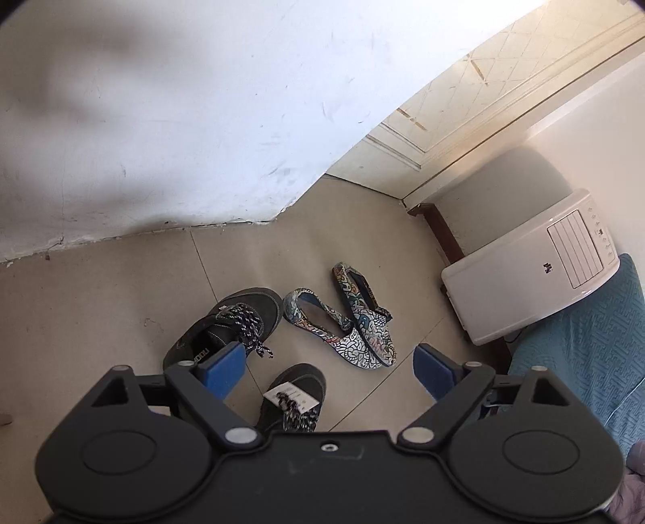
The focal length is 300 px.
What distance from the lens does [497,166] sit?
113.3 centimetres

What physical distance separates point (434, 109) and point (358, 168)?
0.326 metres

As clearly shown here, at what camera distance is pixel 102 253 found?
1.208 feet

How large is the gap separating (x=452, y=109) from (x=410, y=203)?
51.5cm

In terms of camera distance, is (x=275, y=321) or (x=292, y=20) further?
(x=275, y=321)

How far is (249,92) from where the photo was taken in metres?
0.292

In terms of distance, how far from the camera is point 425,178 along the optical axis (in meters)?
1.168

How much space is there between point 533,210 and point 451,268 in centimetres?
49.9

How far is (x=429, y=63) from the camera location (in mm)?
355

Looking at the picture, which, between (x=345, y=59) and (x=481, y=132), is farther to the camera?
(x=481, y=132)

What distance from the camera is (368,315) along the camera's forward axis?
65.6cm

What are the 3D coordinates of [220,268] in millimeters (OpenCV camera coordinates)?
(-200, -15, 522)

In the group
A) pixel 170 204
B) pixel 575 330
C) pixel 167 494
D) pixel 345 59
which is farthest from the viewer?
pixel 575 330

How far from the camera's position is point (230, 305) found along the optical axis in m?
0.429

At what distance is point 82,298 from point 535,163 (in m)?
1.529

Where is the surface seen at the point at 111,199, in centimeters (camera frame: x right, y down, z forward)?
(-29.6, -10.5, 31.8)

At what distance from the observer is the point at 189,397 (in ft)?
0.241

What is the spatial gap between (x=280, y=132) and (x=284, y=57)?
0.452ft

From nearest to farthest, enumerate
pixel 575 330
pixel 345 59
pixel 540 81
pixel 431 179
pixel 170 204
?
pixel 345 59 → pixel 170 204 → pixel 540 81 → pixel 575 330 → pixel 431 179

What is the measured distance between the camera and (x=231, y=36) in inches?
8.05

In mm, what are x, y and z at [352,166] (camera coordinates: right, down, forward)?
(74, -364, 945)

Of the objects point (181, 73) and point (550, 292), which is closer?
point (181, 73)

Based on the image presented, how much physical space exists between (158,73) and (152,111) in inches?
1.92
